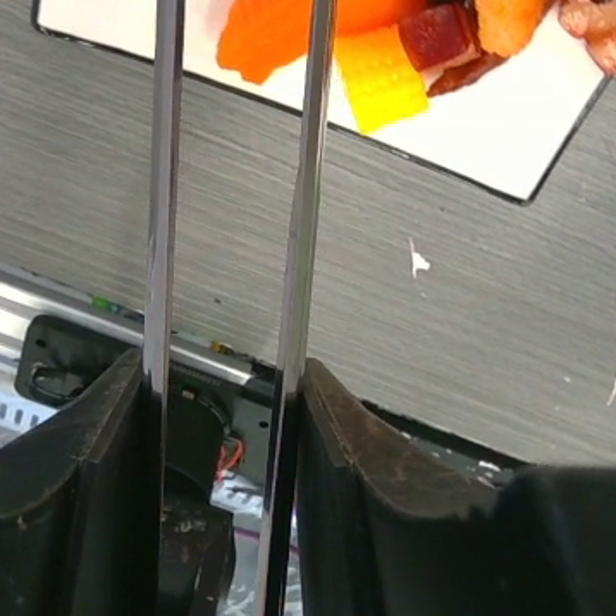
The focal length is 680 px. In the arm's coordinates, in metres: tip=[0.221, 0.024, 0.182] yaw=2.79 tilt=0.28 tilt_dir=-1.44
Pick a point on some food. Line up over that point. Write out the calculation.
Food: pixel (386, 88)
Spot straight below the gripper: (272, 107)
Offset right in the picture ≈ 0.041 m
Offset up in the picture ≈ 0.020 m
Picture right, in the arm's axes = (cos(yaw), sin(yaw)) = (cos(2.79), sin(2.79)) = (-0.939, 0.344)
Picture up, in the arm's axes = (-sin(yaw), cos(yaw)) = (-0.344, -0.939)
Move = offset right × picture right + offset up × picture up = 0.041 × (-0.939, 0.344) + 0.020 × (-0.344, -0.939) = (-0.045, -0.005) m
Target = tip + move = (0.221, 0.024) + (-0.045, -0.005) = (0.176, 0.019) m
Length of the move = √((-0.045)² + (-0.005)²) = 0.045 m
Lined up before the move (within 0.02 m)? 0.045 ≥ 0.02, so no
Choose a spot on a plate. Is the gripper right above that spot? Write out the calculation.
Plate: pixel (496, 135)
Spot straight below the gripper: (272, 107)
Offset right in the picture ≈ 0.087 m
Offset up in the picture ≈ -0.003 m
Picture right, in the arm's axes = (cos(yaw), sin(yaw)) = (cos(2.79), sin(2.79)) = (-0.939, 0.344)
Picture up, in the arm's axes = (-sin(yaw), cos(yaw)) = (-0.344, -0.939)
Move = offset right × picture right + offset up × picture up = 0.087 × (-0.939, 0.344) + (-0.003) × (-0.344, -0.939) = (-0.081, 0.033) m
Target = tip + move = (0.221, 0.024) + (-0.081, 0.033) = (0.140, 0.057) m
Length of the move = √((-0.081)² + 0.033²) = 0.087 m
Lined up (within 0.02 m)? 0.087 ≥ 0.02, so no
